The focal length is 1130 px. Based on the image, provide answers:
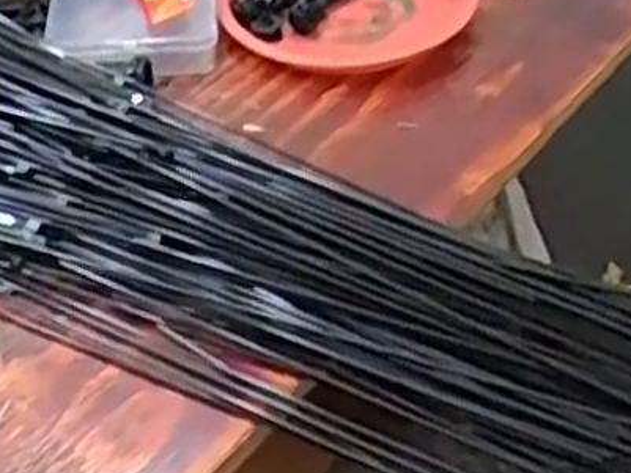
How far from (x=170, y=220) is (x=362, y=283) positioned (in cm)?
10.0

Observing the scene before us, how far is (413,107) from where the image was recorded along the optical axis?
66.8cm

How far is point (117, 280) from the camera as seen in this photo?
54.3cm

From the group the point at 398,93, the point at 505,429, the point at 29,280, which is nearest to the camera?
the point at 505,429

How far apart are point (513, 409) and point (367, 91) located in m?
0.252

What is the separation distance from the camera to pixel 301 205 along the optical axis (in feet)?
1.805

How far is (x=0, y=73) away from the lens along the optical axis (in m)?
0.608

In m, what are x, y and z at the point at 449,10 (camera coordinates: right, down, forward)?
(0.079, -0.137, 0.708)

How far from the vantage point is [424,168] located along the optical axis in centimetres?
61.8

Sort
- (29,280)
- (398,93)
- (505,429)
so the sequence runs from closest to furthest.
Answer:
(505,429)
(29,280)
(398,93)

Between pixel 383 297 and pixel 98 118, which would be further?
pixel 98 118

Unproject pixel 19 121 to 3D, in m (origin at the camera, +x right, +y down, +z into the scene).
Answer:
(-0.157, -0.062, 0.587)

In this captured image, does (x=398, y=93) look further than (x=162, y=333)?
Yes

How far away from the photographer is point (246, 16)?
71.1 centimetres

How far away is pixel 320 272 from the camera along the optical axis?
0.532 metres

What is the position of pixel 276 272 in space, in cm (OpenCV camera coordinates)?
(-1.9, 1.7, 53.6)

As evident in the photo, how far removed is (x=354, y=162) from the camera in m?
0.624

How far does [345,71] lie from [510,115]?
0.332 feet

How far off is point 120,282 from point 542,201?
1.720 m

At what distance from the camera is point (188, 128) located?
1.965 ft

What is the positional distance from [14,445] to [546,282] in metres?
0.248

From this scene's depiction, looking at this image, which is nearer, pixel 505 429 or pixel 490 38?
pixel 505 429

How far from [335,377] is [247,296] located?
60 mm
